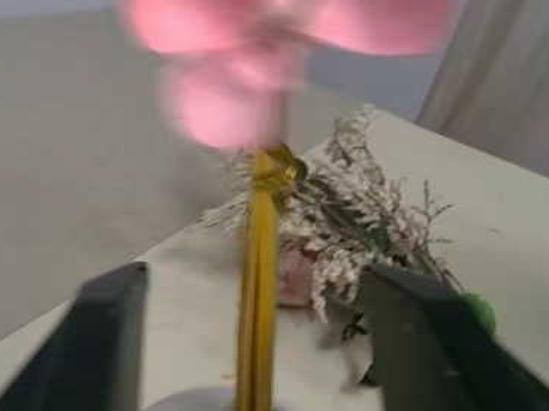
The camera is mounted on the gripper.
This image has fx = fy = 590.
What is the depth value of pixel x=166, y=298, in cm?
32 cm from the camera.
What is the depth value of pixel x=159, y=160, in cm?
47 cm from the camera.
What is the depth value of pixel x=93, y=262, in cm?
33 cm from the camera.
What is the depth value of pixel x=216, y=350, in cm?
30 cm from the camera.
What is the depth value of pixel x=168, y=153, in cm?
48 cm from the camera.
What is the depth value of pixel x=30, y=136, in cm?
44 cm from the camera.
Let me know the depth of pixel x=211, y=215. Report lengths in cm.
Approximately 34 cm.
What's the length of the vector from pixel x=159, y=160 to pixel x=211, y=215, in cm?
Looks like 15 cm.
